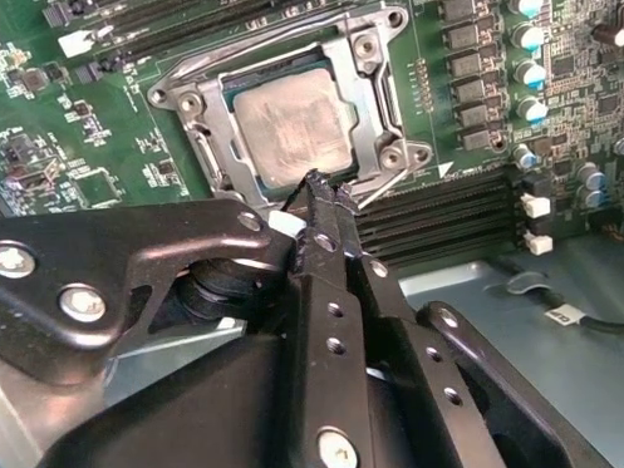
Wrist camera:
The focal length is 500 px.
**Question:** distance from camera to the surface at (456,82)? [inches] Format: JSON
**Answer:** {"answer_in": 7.6}

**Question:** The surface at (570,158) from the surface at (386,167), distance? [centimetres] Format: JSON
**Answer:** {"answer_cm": 7.9}

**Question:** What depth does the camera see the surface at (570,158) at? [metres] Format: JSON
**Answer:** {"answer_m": 0.215}

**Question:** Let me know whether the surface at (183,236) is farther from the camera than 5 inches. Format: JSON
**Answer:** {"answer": false}

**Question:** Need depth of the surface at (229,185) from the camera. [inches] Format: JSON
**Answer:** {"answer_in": 8.3}

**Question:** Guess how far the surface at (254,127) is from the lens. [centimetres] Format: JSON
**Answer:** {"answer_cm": 19.4}

